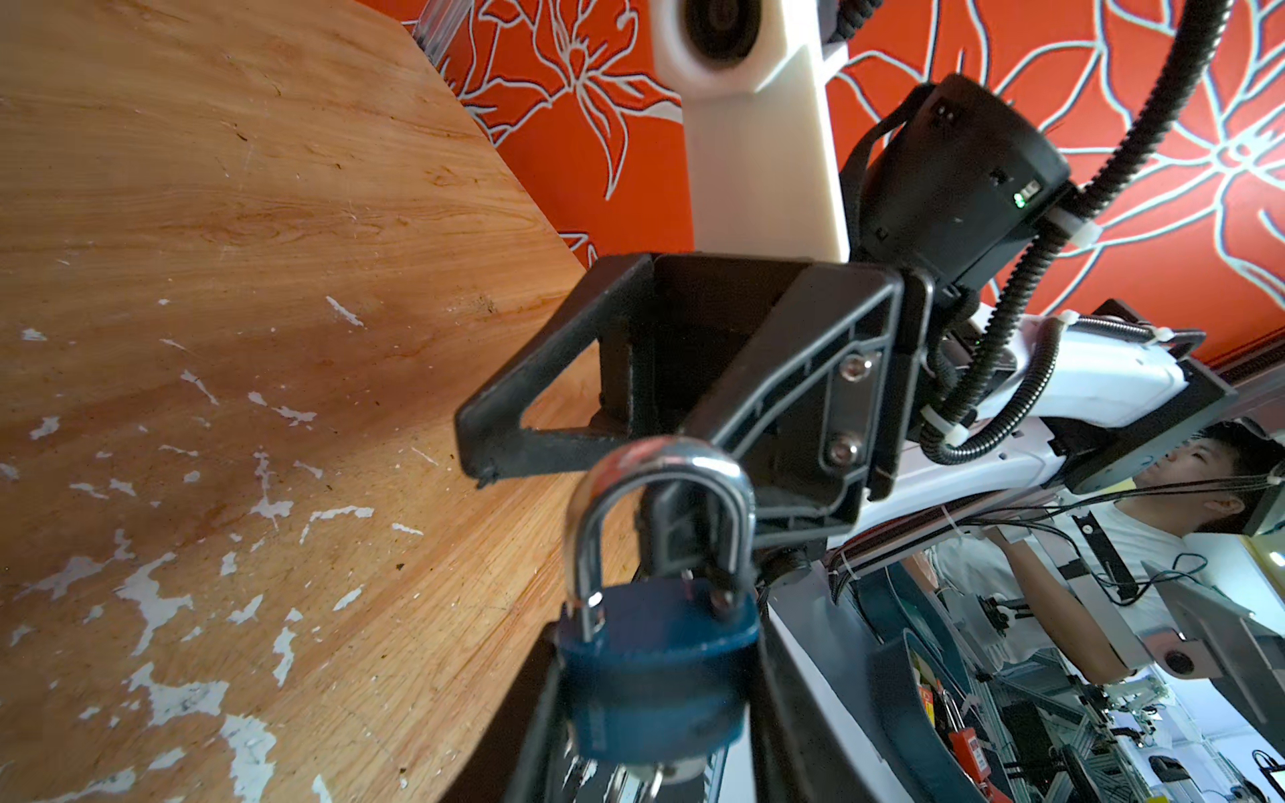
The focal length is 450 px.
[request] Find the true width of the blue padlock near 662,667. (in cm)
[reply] 3.6 cm
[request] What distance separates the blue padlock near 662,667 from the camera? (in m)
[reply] 0.079 m
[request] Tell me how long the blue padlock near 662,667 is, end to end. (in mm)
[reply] 57 mm
